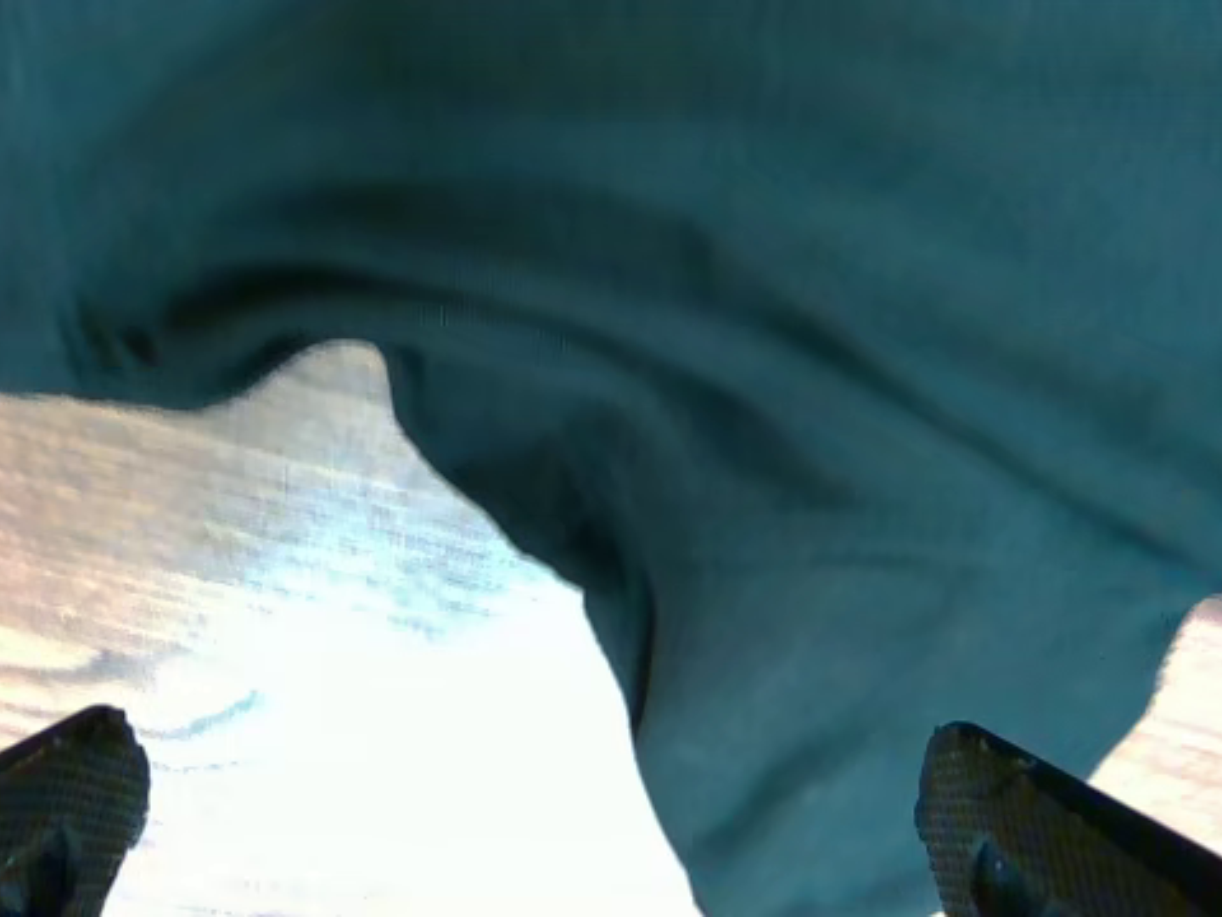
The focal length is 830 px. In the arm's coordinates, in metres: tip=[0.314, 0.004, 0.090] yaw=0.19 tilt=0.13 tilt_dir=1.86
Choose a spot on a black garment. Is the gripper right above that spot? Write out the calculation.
Black garment: at (838, 289)
Going straight down, the gripper lands at: (534, 472)
Error right in the image ~ 0.063 m
Error up in the image ~ 0.042 m
Image right, in the arm's axes = (cos(yaw), sin(yaw)) = (cos(0.19), sin(0.19)) = (0.982, 0.189)
Image up, in the arm's axes = (-sin(yaw), cos(yaw)) = (-0.189, 0.982)
Move = error right * image right + error up * image up = 0.063 * (0.982, 0.189) + 0.042 * (-0.189, 0.982) = (0.054, 0.053) m
New position = tip + move = (0.314, 0.004) + (0.054, 0.053) = (0.368, 0.057) m
Length of the move = sqrt(0.054**2 + 0.053**2) = 0.076 m
Lined up (within 0.02 m)? 0.076 >= 0.02, so no
